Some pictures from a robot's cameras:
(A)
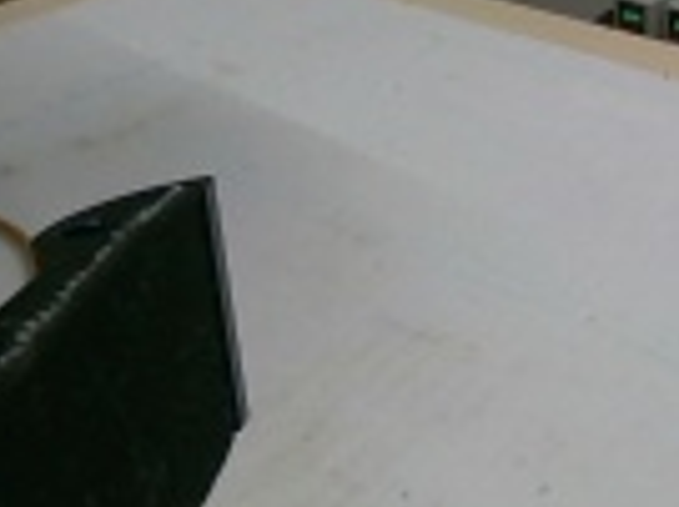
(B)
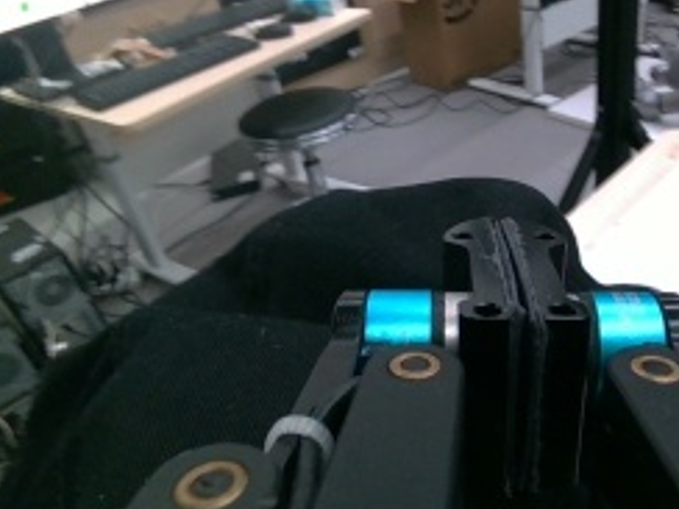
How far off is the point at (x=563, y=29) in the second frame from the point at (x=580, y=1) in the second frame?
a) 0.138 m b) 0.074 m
a
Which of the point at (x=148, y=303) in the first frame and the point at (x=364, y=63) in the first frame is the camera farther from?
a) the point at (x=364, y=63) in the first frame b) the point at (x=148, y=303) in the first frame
a
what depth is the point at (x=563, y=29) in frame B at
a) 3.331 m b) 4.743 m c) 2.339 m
c
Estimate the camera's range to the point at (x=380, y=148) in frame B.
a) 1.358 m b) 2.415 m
b
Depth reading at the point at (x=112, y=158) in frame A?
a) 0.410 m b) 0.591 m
b
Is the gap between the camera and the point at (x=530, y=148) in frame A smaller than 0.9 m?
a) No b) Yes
b
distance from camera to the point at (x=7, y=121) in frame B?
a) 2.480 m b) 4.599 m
a
